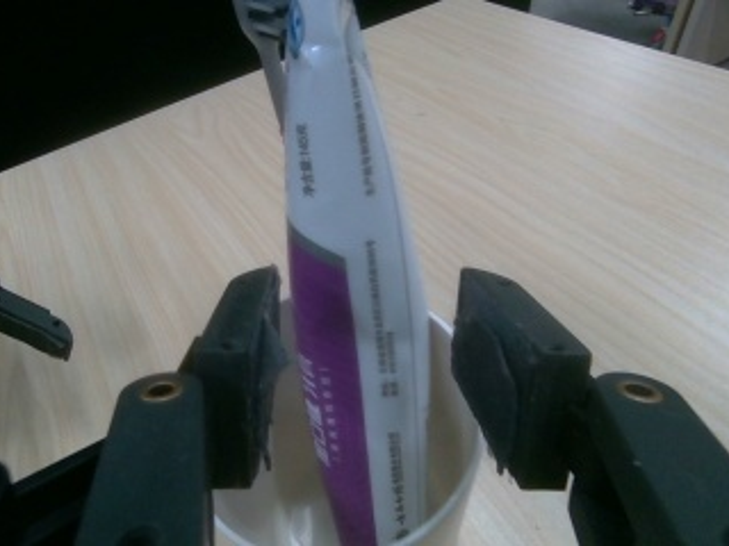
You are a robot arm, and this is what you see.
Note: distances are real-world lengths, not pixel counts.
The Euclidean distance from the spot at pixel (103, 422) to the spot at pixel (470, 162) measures 0.276 m.
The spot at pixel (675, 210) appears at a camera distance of 0.303 m.
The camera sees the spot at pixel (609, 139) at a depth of 0.356 m.
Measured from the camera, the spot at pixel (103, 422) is 0.231 m away.
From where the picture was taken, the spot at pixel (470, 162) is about 0.349 m away.
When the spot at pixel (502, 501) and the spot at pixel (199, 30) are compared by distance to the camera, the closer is the spot at pixel (502, 501).
